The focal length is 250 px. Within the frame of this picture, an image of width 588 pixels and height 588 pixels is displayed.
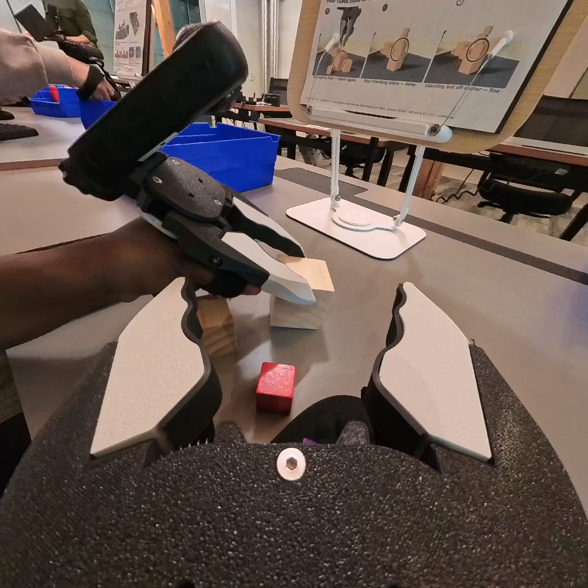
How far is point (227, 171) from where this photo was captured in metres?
0.483

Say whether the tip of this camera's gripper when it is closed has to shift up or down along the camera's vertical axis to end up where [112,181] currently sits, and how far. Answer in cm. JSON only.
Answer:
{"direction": "up", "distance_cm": 5.9}

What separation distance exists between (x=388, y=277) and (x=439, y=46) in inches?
10.42

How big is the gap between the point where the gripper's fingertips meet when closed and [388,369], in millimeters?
81

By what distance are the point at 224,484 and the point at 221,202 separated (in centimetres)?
18.0

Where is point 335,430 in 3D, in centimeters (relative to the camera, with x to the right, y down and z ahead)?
(2.6, 8.6, 15.5)

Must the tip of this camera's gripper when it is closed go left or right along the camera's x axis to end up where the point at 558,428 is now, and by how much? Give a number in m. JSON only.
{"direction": "right", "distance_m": 0.202}

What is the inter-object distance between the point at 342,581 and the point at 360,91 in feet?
1.465

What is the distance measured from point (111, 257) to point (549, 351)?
0.398m

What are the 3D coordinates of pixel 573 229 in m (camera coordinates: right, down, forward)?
(1.619, -0.373, 1.428)

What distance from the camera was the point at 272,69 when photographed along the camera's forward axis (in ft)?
16.298

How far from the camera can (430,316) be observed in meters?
0.095

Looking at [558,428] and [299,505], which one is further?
[558,428]

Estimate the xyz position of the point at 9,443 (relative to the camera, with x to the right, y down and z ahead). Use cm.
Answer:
(-17.9, 9.4, 15.5)

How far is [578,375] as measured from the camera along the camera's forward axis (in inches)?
9.05

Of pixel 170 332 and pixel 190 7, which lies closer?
pixel 170 332

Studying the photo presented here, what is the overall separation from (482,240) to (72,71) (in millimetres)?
1018

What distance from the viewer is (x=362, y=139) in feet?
5.377

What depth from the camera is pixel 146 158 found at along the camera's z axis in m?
0.148

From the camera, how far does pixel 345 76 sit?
346 mm

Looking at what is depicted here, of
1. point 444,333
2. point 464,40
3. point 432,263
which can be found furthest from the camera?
point 432,263

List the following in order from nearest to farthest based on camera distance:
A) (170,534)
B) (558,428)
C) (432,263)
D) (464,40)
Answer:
(170,534), (558,428), (464,40), (432,263)

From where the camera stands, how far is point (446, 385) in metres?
0.070

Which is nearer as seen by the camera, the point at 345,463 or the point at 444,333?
the point at 345,463

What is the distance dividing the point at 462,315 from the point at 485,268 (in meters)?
0.146

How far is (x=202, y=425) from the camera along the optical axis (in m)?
0.073

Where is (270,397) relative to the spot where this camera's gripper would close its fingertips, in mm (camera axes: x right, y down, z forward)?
(-16, 79, 22)
